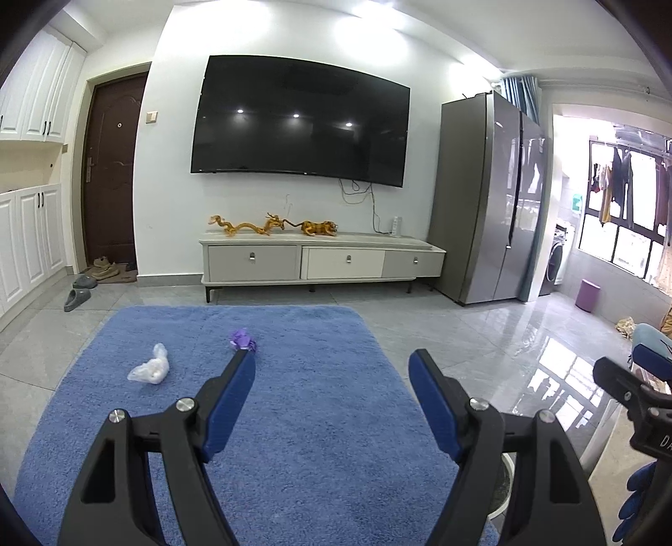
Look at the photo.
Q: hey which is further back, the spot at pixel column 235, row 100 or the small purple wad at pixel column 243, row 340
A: spot at pixel column 235, row 100
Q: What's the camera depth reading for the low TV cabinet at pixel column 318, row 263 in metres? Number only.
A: 1.70
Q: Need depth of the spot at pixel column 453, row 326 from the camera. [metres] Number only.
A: 1.57
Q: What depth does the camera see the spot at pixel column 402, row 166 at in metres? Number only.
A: 1.85
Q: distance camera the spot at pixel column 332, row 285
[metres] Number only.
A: 2.01
